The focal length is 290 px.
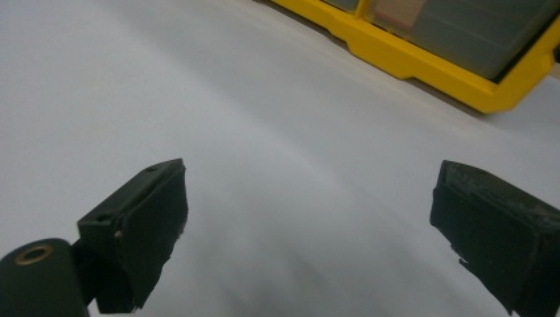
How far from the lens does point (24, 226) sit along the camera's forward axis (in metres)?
0.129

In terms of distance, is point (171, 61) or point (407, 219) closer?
point (407, 219)

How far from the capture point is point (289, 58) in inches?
9.40

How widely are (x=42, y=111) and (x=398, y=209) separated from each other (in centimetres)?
21.6

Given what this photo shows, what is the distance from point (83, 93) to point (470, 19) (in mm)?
264

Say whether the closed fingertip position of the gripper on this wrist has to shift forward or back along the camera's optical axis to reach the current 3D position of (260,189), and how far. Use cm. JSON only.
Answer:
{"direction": "forward", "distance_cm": 4.4}

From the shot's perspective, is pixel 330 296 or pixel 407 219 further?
pixel 407 219

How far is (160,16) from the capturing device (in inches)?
10.07

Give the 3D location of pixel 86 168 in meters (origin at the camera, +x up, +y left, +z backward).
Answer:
(-0.006, 0.102, -0.151)

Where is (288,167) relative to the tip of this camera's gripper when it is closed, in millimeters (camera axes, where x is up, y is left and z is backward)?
(1, 4, -55)

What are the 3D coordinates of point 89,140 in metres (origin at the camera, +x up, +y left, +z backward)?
(0.010, 0.108, -0.162)

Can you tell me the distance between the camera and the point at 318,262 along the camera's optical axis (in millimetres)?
135

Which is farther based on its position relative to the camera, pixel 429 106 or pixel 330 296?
pixel 429 106

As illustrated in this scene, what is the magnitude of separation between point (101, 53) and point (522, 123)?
0.326 meters

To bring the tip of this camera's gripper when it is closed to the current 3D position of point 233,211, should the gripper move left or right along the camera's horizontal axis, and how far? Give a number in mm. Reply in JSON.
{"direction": "left", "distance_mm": 32}

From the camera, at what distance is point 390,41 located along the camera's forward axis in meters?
0.228

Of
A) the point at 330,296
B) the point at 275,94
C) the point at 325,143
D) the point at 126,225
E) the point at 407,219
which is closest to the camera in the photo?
the point at 126,225

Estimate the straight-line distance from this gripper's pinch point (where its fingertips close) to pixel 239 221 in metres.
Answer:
0.049

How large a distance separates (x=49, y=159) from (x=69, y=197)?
0.029 meters

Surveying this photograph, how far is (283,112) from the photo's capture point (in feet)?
0.644

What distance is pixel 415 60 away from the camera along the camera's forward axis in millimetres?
220

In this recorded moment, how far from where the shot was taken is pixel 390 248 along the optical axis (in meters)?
0.144

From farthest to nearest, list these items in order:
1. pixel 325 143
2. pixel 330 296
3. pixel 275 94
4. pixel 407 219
1. pixel 275 94
2. pixel 325 143
3. pixel 407 219
4. pixel 330 296

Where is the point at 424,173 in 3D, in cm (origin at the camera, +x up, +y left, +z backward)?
(-1.0, -9.0, -17.8)

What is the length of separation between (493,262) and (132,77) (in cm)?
21.9

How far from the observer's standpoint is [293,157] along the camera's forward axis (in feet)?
0.568

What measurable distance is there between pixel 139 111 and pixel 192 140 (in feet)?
0.138
